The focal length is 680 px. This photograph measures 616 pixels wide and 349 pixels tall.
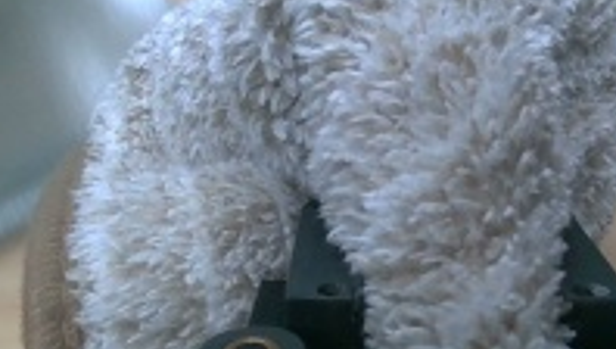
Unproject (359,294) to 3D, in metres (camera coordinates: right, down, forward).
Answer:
(0.006, 0.014, 0.080)

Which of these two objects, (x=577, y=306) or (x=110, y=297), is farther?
(x=110, y=297)

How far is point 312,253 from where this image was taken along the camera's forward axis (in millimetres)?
85

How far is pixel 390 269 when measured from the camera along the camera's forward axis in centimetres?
7.9

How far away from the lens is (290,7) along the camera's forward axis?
0.319 ft

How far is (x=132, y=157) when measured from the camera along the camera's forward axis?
11.4cm

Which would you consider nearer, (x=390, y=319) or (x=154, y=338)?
(x=390, y=319)

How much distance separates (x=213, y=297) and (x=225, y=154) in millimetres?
23

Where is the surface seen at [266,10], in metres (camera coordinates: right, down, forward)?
(-0.006, -0.023, 0.099)

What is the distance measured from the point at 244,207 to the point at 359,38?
0.099 ft

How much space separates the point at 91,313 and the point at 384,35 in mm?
56

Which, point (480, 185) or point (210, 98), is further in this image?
point (210, 98)

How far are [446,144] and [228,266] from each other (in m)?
0.037

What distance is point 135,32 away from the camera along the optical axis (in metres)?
0.327

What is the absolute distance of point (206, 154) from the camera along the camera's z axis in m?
0.109

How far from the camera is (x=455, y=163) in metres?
0.079

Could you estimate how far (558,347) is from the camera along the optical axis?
73 millimetres
